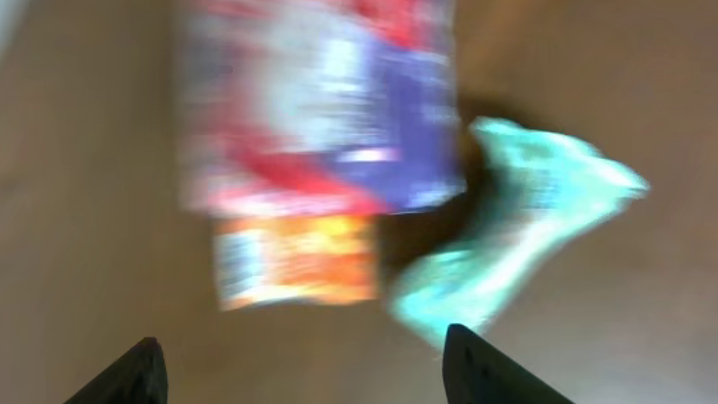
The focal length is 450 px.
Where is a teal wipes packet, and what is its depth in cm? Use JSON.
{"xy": [565, 188], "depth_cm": 21.3}
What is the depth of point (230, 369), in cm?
27.0
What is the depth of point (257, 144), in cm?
20.9
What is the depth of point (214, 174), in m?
0.222
